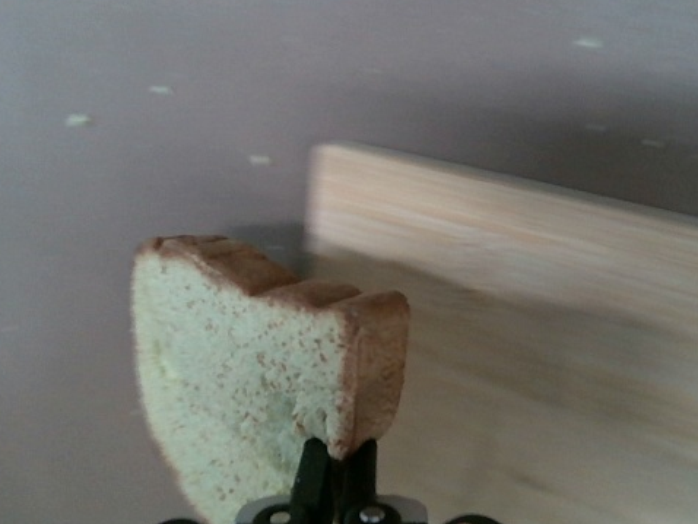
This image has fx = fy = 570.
<question>Let me know the depth of the spot at pixel x=18, y=464. Use m.</question>
<answer>0.478 m</answer>
<question>Let me know the depth of the spot at pixel x=365, y=520. Use m.</question>
<answer>0.114 m</answer>
<question>Let me know the depth of the spot at pixel x=441, y=170. Use m.</question>
<answer>0.199 m</answer>
